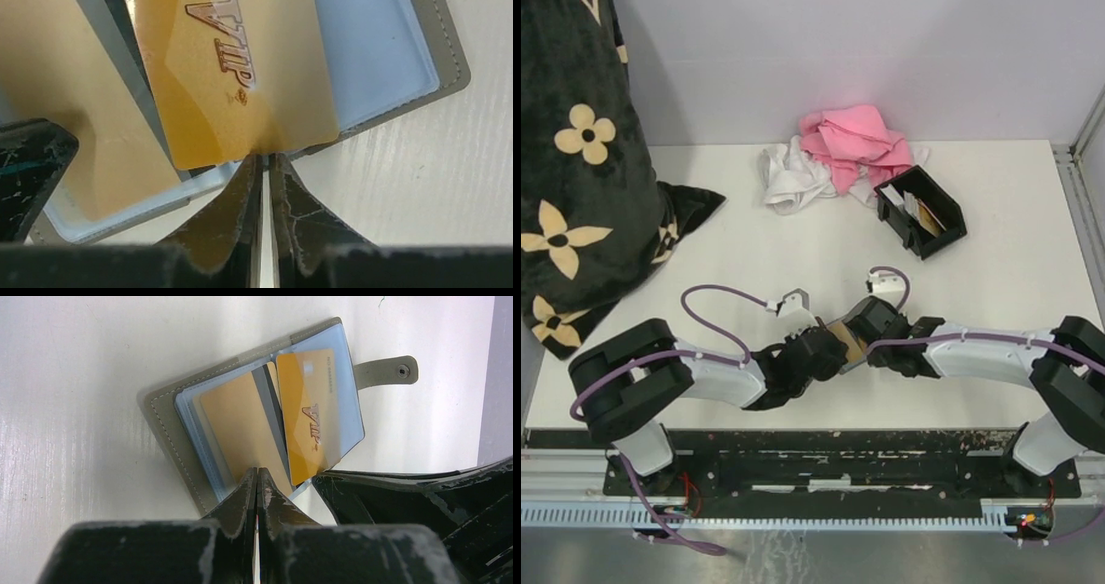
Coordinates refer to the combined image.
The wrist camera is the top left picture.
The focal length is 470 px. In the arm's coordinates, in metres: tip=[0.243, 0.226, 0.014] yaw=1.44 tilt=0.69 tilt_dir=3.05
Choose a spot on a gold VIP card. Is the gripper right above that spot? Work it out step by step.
Gold VIP card: pixel (224, 43)
Going straight down, the gripper lands at: (265, 153)
Offset right in the image ≈ -0.012 m
Offset up in the image ≈ 0.038 m
Image right, in the arm's axes = (cos(yaw), sin(yaw)) = (cos(1.44), sin(1.44)) = (0.130, 0.991)
Image up, in the arm's axes = (-sin(yaw), cos(yaw)) = (-0.991, 0.130)
Move = offset right * image right + offset up * image up = -0.012 * (0.130, 0.991) + 0.038 * (-0.991, 0.130) = (-0.039, -0.007) m
New position = tip + move = (0.243, 0.226) + (-0.039, -0.007) = (0.204, 0.219) m
Distance to move = sqrt((-0.039)^2 + (-0.007)^2) = 0.040 m
Lined up (within 0.02 m)? 0.040 >= 0.02, so no
